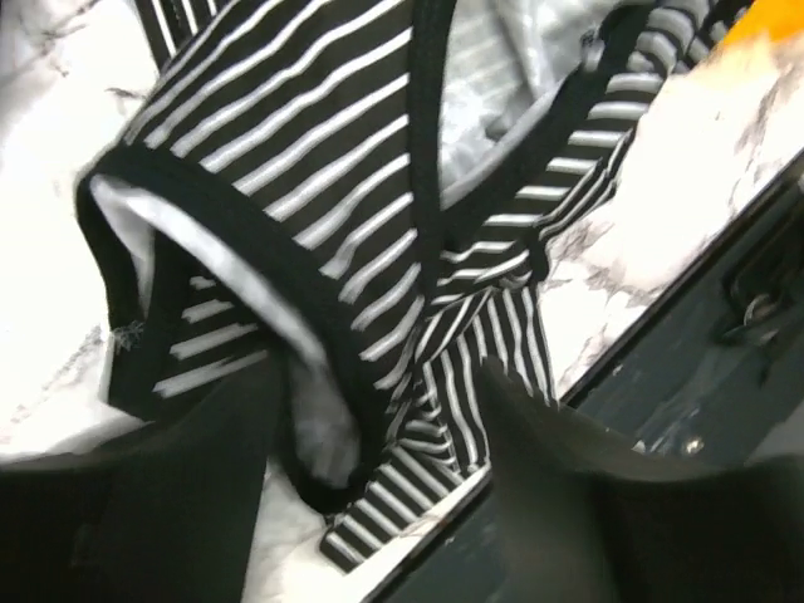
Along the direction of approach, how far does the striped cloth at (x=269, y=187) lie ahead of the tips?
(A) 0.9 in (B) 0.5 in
(A)

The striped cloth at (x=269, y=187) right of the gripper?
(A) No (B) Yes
(A)

